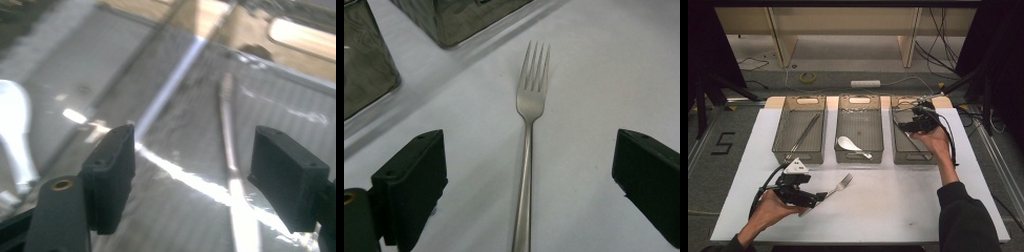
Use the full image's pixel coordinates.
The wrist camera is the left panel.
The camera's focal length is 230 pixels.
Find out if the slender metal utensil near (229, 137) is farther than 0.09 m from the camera yes
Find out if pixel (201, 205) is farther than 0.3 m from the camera no
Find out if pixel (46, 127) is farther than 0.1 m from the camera yes
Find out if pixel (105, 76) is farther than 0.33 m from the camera no
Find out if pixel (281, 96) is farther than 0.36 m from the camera no
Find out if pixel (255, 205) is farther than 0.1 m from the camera yes
